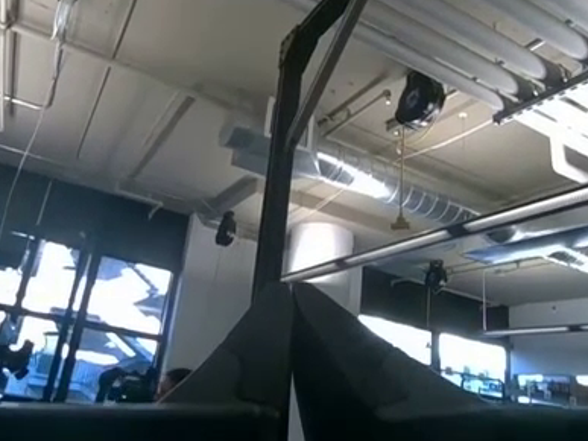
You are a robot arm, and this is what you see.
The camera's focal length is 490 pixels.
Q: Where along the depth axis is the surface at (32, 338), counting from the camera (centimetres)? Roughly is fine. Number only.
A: 383
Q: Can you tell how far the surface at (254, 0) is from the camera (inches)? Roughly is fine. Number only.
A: 98
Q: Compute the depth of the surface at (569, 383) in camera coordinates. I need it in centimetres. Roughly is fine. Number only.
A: 522
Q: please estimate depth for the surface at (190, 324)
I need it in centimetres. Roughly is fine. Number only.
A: 426
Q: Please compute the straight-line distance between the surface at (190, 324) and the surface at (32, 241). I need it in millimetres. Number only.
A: 1542
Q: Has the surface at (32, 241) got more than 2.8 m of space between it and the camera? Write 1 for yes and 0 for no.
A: 1
